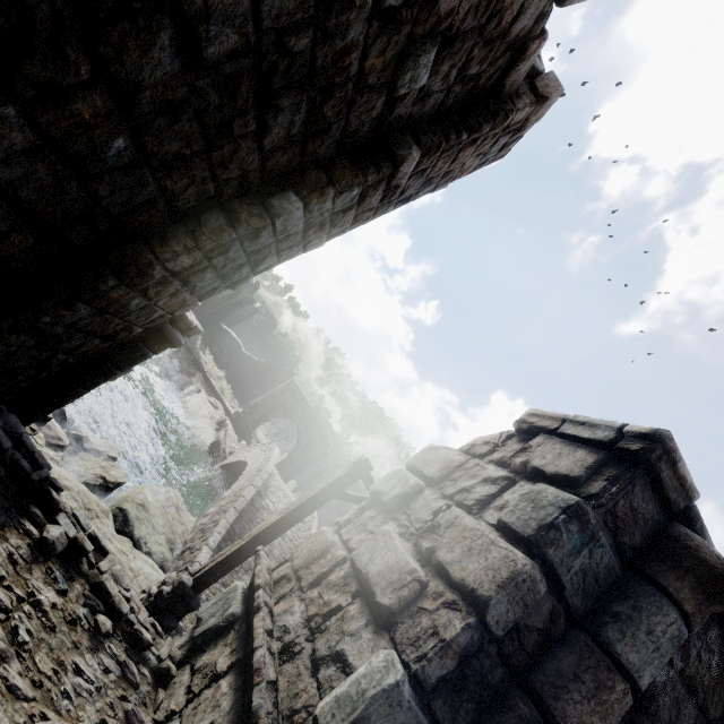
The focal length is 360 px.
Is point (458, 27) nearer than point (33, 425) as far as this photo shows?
Yes

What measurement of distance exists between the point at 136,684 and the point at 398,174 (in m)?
5.67

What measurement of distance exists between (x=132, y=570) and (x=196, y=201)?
7989 millimetres

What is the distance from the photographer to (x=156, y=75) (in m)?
1.95

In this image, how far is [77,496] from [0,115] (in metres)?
7.88

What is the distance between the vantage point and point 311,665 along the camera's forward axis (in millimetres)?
2916

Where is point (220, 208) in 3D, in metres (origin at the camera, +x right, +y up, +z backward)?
(-1.30, 1.41, -3.32)

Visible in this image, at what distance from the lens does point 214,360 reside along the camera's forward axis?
3859 centimetres

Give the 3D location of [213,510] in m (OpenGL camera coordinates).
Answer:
(-5.67, -5.67, -13.80)

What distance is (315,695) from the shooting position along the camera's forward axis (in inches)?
105

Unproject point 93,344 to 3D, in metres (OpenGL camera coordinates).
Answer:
(-2.86, 0.19, -3.86)

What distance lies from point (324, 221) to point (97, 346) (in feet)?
9.40

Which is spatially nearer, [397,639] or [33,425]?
[397,639]

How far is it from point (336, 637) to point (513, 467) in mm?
2315

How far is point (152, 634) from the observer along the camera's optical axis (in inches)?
149

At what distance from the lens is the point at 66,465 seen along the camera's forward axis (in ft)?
29.5

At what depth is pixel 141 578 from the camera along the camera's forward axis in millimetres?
7715

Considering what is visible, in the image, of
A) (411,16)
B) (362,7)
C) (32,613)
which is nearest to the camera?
(362,7)

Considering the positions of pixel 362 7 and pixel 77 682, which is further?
pixel 77 682

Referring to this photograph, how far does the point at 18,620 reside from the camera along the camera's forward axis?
277 centimetres

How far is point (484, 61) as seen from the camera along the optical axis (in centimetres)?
352

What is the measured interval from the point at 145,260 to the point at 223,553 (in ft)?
17.3

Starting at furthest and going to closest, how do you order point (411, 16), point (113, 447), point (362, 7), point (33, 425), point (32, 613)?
point (113, 447), point (33, 425), point (32, 613), point (411, 16), point (362, 7)
